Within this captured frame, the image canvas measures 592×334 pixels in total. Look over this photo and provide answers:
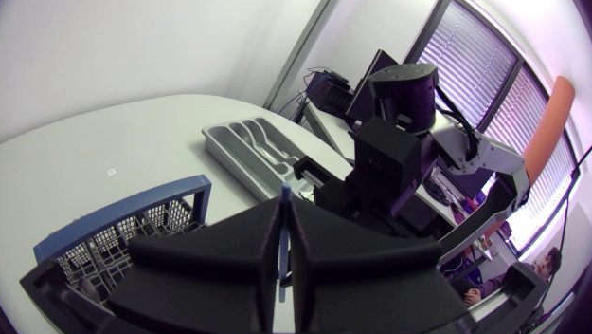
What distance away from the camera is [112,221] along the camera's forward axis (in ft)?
0.389

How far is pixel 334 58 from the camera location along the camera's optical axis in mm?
1912

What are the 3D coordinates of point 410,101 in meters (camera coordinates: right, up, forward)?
(0.105, 0.058, 0.170)

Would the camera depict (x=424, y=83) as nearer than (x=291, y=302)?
Yes

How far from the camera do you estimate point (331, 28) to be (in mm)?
1524

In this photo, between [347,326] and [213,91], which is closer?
[347,326]

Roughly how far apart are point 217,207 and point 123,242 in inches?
10.28

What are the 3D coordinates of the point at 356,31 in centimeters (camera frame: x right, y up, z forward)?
(60.9, 129.4, 173.0)

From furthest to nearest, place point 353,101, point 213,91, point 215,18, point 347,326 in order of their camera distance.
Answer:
point 353,101, point 213,91, point 215,18, point 347,326

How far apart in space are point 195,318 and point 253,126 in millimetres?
699

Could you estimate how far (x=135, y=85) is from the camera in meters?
0.516

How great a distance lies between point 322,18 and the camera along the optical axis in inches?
29.31

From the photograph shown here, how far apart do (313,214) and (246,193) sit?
0.470 metres

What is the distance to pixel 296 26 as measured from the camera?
3.507ft

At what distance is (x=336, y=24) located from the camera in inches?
60.43

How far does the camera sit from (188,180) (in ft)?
0.653

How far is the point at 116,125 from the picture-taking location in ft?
1.402

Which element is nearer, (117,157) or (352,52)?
(117,157)

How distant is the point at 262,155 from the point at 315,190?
0.480 m

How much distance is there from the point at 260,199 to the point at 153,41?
0.575 m

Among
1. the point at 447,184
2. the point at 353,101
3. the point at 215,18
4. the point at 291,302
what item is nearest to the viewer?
the point at 291,302

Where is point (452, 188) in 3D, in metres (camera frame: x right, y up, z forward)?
(1.564, -0.241, 1.732)

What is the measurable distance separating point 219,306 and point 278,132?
0.726 meters
